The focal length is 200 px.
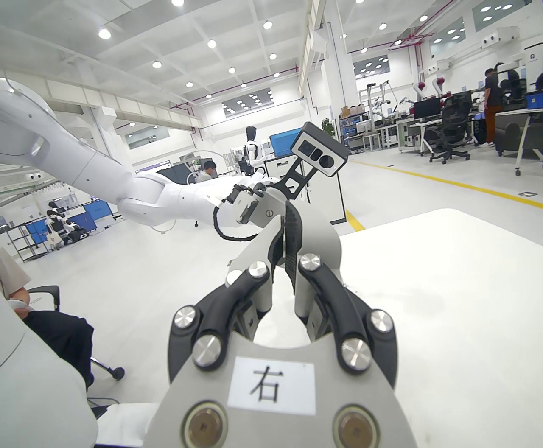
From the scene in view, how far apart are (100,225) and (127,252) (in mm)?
3262

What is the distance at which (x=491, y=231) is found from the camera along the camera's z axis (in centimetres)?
40.4

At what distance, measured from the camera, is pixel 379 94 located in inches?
240.10

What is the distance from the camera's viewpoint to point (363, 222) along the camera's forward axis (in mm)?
2310

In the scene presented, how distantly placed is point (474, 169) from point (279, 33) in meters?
5.157

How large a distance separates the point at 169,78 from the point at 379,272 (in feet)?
23.019

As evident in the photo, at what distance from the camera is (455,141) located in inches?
144.05

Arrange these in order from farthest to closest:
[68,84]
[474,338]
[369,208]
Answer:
[68,84] > [369,208] > [474,338]

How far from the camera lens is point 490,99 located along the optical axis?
10.523ft

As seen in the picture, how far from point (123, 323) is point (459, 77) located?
8.479m

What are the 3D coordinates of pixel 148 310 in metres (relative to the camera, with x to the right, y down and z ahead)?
(-1.144, 0.849, 1.712)

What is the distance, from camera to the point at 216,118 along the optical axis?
6.685 metres

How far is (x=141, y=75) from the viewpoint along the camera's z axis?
4805 millimetres

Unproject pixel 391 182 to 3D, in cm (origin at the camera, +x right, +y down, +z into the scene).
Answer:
(187.4, -53.3, 334.9)

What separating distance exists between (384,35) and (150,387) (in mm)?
8900

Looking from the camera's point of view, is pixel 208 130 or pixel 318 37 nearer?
pixel 318 37

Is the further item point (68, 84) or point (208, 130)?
point (208, 130)

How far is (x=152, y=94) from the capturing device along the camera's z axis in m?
5.727

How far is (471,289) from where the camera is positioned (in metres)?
0.301

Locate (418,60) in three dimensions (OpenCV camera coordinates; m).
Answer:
(4.286, -4.735, 5.945)

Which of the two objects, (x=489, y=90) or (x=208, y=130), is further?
(x=208, y=130)

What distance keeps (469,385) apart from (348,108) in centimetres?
566.3

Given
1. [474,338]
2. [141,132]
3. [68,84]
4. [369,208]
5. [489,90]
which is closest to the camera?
[474,338]
